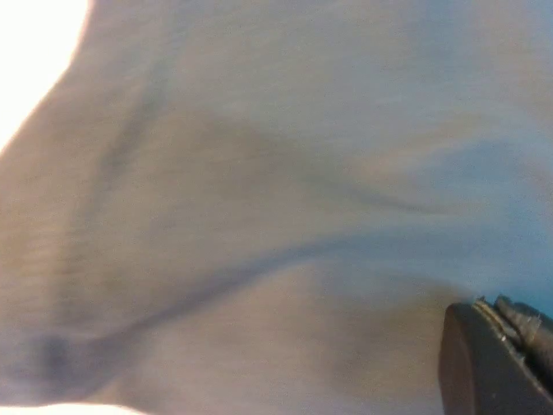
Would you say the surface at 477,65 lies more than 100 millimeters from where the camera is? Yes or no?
Yes.
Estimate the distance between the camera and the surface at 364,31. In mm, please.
About 146 millimeters.
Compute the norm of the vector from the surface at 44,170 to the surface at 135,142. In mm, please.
About 26 millimeters.
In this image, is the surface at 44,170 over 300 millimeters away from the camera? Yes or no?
No.
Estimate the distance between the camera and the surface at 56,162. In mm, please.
About 144 millimeters.
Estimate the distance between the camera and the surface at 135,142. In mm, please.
About 145 millimeters.
